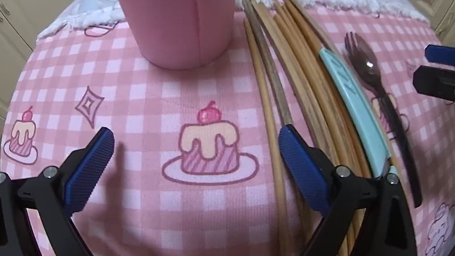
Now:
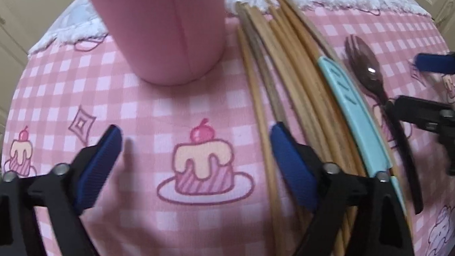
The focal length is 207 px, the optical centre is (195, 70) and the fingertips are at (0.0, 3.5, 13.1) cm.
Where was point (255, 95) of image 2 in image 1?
[261, 82]
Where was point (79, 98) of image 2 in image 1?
[87, 80]
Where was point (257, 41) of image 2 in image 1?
[262, 33]
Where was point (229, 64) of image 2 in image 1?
[235, 53]
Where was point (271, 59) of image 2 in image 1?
[275, 49]
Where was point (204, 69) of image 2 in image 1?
[212, 56]
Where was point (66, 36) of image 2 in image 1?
[77, 22]
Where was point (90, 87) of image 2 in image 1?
[100, 69]
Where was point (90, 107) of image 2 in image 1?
[99, 88]
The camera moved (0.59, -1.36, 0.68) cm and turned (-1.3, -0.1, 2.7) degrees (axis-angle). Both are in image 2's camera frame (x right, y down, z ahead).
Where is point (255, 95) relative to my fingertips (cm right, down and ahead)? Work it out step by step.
Match in image 1: (261, 82)
Lens distortion: small
Without the rotation = (261, 82) rotated by (1.3, 0.1, -2.7) degrees = (262, 74)
Disparity in y = 74 - 95 = -21 px
Pixels from centre = 74 - 70 = 4 px
Depth = (focal length · move down - pixels from centre · move ahead) / disparity = (207 · (-1.36) - 4 · 0.68) / (-21) = (-281.52 - 2.72) / (-21) = -284.24 / (-21) = 13.5 cm
Right of the camera ≈ 4.1 cm
Down from the camera ≈ 1.7 cm
Offset = (right, down, depth) - fingertips = (4.1, 1.7, 13.5) - (0.0, 3.5, 13.1) = (4.1, -1.8, 0.4) cm
If I closed now, would that point be between the fingertips? maybe
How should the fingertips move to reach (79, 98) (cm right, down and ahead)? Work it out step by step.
Match in image 1: (87, 80)
Lens distortion: too large to triangulate
Estimated depth ≈ 14.3 cm
Right of the camera ≈ -9.2 cm
Down from the camera ≈ 2.2 cm
Offset = (right, down, depth) - fingertips = (-9.2, 2.2, 14.3) - (0.0, 3.5, 13.1) = (-9.2, -1.3, 1.2) cm
If I closed now, would that point be between the fingertips? no
